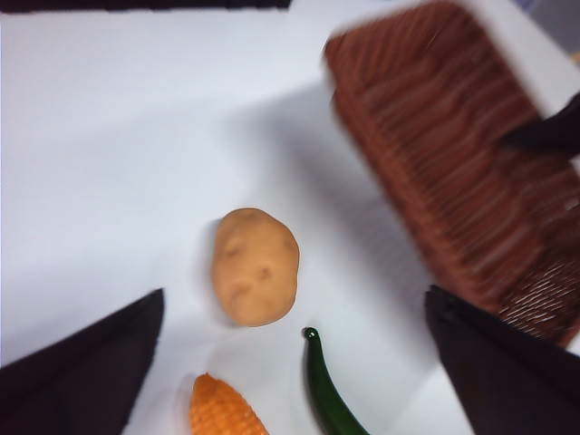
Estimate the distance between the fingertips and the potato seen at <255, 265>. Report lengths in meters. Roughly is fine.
Approximately 0.15 m.

